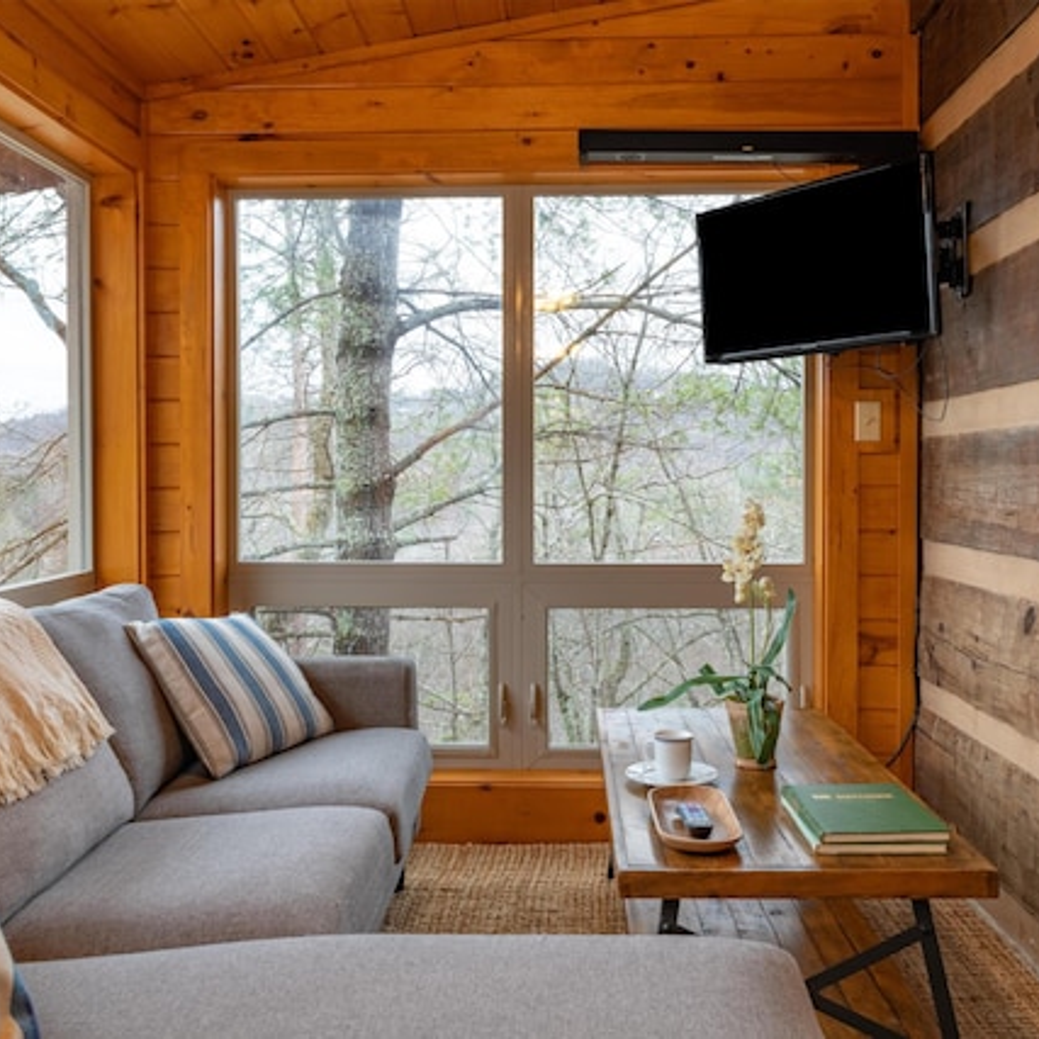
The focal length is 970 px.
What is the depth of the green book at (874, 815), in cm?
177.2
